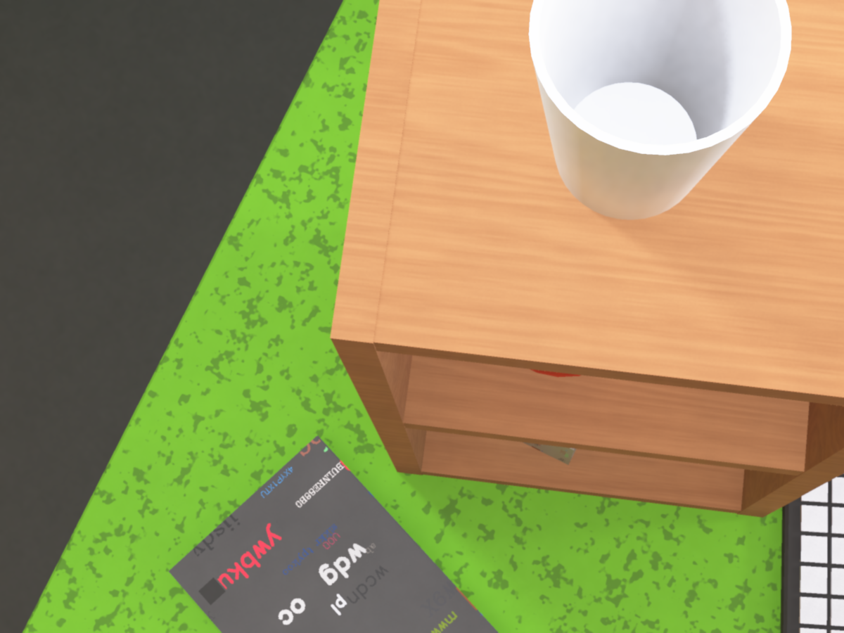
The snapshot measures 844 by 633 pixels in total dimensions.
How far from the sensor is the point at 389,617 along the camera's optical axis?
940mm

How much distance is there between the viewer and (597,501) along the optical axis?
0.965 metres

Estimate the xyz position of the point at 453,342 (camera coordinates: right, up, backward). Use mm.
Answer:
(12, -10, -573)

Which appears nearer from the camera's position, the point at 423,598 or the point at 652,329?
the point at 652,329

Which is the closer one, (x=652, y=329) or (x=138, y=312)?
(x=652, y=329)

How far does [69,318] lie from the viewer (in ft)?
5.476

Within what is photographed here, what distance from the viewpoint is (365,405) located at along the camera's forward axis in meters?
0.724

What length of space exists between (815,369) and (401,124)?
0.186m

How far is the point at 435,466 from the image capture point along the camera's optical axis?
95.9 centimetres

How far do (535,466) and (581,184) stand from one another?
43.0 centimetres

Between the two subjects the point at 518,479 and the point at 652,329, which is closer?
the point at 652,329

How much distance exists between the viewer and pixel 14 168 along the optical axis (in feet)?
5.619

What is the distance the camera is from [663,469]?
95.1 centimetres

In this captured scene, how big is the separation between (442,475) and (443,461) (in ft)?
0.041

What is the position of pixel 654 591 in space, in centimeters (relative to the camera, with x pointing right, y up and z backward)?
(14.8, -17.5, -95.1)

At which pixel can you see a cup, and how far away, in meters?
[652, 91], 0.588 meters

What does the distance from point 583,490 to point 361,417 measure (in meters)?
0.153

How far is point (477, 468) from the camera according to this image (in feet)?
3.140
